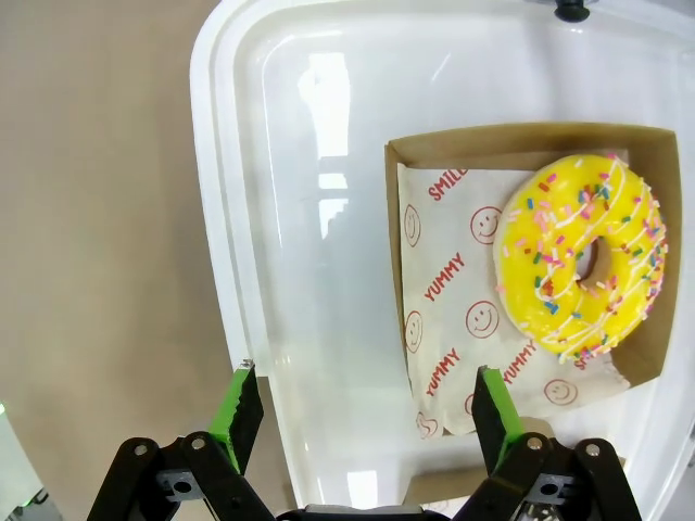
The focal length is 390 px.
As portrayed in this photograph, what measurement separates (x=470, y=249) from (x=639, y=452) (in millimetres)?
217

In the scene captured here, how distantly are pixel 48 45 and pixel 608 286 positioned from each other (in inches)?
13.07

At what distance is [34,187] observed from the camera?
7.13 inches

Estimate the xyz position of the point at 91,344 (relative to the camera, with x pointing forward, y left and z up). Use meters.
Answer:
(0.205, 0.158, -0.047)

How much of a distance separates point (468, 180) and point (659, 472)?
0.964 ft

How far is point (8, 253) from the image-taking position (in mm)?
193

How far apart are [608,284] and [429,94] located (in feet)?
0.386

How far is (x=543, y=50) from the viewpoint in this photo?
0.148 metres

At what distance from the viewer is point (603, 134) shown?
140 millimetres

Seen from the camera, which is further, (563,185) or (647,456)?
(647,456)

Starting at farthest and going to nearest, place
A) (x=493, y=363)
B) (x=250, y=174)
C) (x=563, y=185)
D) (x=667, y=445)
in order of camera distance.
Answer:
1. (x=667, y=445)
2. (x=493, y=363)
3. (x=250, y=174)
4. (x=563, y=185)

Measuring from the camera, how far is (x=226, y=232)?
157 mm

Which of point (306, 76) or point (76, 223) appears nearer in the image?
point (306, 76)

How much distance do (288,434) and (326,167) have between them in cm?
13.4

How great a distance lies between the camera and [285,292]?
0.183 m

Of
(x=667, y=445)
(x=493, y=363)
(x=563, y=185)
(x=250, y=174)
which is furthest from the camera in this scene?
(x=667, y=445)

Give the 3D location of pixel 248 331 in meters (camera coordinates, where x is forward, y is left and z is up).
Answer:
(0.171, 0.045, -0.028)

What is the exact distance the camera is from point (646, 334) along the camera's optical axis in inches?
6.41

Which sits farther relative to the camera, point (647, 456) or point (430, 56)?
point (647, 456)

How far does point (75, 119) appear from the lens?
171mm

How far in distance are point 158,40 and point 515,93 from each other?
177 millimetres

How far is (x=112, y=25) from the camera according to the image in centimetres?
15.8

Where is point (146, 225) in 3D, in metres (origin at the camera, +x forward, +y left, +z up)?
(0.185, 0.105, 0.023)
